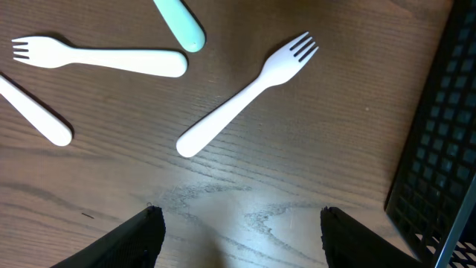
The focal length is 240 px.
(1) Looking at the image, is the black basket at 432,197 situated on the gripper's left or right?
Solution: right
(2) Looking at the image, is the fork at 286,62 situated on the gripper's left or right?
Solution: right
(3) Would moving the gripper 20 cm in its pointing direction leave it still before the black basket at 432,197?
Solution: nope
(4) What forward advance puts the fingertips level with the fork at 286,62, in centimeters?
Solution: 14.3
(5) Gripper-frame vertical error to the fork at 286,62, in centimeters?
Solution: 3.7 up
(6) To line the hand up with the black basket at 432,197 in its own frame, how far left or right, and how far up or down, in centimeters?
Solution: 14.9 right, then 5.2 down
